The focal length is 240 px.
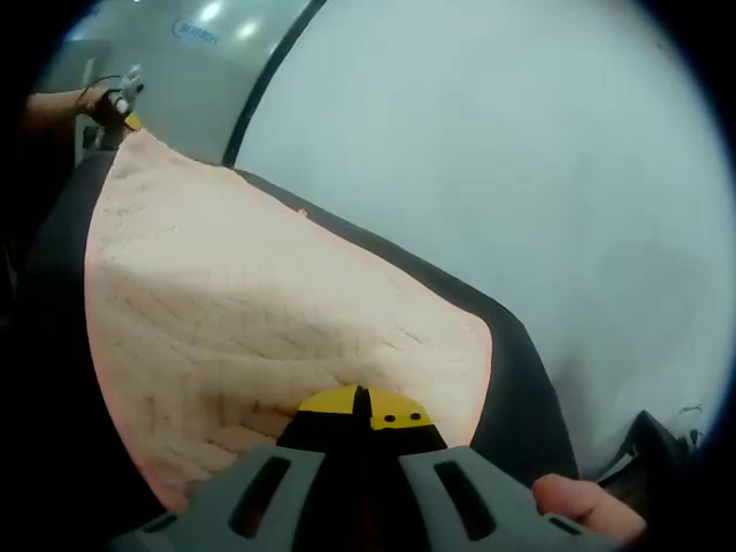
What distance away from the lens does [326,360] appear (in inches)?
5.08

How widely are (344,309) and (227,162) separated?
3.682 feet

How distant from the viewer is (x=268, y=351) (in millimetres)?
118

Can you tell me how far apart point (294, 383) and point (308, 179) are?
0.765m

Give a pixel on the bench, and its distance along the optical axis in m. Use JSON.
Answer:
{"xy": [518, 381], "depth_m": 0.207}

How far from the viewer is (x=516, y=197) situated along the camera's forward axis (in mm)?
492

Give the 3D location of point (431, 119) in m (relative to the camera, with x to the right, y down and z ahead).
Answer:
(0.181, -0.432, 0.554)

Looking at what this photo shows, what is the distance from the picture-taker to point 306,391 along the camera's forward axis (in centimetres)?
10.4

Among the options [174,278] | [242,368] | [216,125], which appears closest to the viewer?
[242,368]

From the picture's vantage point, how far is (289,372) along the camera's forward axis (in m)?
0.111

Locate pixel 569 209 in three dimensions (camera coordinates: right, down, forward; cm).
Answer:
(50.3, -16.2, 42.7)

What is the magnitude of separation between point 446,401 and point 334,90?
92.1cm

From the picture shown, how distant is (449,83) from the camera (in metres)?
0.508

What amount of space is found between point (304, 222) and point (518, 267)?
0.496m

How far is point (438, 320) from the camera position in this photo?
229mm

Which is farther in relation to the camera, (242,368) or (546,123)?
(546,123)

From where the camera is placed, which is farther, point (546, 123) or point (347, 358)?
point (546, 123)

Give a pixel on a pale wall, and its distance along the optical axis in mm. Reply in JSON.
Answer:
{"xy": [495, 150], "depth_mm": 495}

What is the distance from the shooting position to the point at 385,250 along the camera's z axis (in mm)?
536
